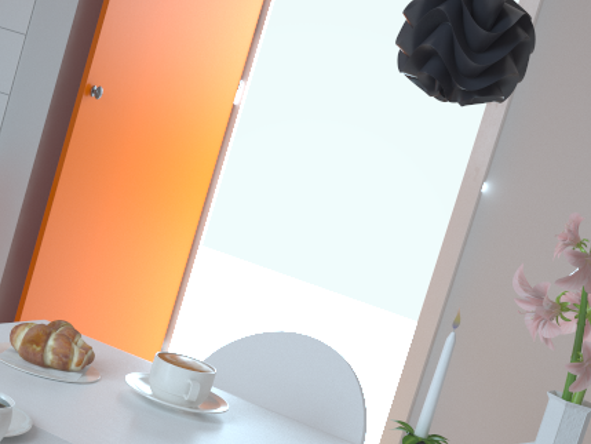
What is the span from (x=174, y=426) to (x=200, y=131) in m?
2.61

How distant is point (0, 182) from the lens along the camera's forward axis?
12.0ft

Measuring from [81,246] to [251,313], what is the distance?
10.4 meters

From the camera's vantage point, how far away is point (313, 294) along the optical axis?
17.2 m

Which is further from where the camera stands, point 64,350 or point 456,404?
point 456,404

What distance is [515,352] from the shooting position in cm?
403

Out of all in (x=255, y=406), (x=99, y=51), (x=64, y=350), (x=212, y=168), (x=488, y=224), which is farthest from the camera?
(x=212, y=168)

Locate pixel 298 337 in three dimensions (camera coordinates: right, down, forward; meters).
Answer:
(0.00, 0.20, 2.14)

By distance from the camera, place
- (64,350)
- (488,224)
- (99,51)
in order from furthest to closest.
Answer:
1. (488,224)
2. (99,51)
3. (64,350)

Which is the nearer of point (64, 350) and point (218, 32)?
point (64, 350)

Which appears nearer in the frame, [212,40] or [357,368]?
[212,40]

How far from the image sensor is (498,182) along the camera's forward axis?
4.07 m

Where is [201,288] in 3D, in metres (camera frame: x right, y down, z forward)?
(-1.14, 0.81, 14.79)

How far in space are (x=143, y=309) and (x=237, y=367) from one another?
2093 mm

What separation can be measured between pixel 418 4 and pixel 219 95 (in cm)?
273

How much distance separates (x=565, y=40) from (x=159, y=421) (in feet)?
8.86

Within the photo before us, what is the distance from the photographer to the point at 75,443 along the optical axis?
1.47 m

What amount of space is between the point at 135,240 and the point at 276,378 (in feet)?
6.55

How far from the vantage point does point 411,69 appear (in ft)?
5.14

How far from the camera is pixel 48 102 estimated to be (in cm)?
361

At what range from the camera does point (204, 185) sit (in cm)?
434

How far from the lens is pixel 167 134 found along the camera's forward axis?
4023 millimetres

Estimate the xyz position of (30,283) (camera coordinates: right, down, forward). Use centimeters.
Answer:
(-79, 18, 361)
